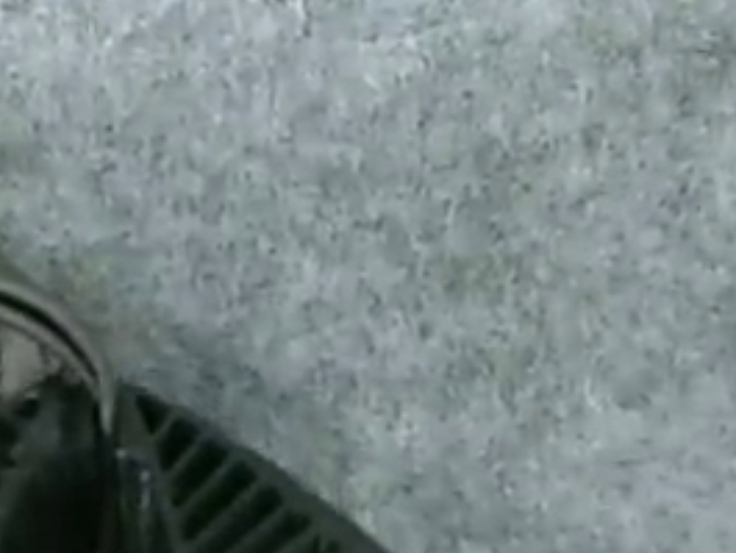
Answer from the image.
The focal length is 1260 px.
**For this image, determine the depth of pixel (670, 148). Tell me briefly.**
Approximately 15.6 cm.

**Estimate the camera's range to pixel (584, 498). Answer in a sentence.**
It's roughly 15.2 cm from the lens.

**camera to pixel (43, 190) distance pls
Tell me briefly.**
About 14.6 cm from the camera.

**Please tell me the depth of pixel (334, 254) as seen from the camera. Answer in a sentence.**
I'd say 15.1 cm.

**Can you tell how far pixel (492, 37) is from the camera? Answer in a sentence.**
Its depth is about 15.5 cm.

